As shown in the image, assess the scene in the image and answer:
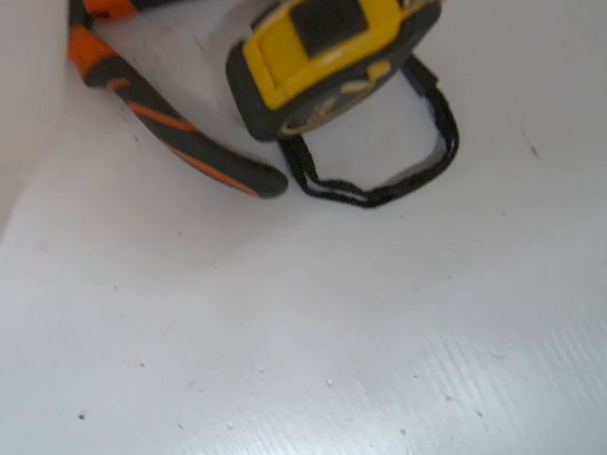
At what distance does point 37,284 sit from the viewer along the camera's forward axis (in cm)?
20.2

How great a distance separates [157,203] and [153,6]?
0.084 m

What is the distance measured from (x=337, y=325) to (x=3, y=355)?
0.174 metres

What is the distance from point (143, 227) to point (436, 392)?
0.481ft

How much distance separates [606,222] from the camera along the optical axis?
0.665 ft

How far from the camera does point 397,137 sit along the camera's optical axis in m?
0.202

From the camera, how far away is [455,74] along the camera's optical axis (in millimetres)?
203

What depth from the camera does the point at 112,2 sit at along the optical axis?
0.612 ft

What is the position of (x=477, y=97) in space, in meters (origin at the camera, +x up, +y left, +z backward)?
(0.049, -0.066, -0.203)

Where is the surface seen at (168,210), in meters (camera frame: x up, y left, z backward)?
(0.008, 0.066, -0.202)

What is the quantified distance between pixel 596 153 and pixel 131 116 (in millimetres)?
193

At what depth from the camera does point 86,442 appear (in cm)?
20.1

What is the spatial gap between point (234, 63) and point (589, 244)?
6.00 inches

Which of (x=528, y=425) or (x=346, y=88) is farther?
(x=528, y=425)

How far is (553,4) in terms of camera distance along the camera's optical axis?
0.203m

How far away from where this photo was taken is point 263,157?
0.202 m

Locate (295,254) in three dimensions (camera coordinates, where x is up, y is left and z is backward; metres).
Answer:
(-0.012, 0.005, -0.202)

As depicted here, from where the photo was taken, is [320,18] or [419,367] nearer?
[320,18]

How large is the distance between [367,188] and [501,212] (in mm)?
52

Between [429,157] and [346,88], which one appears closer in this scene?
[346,88]

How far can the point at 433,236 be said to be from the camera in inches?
7.97
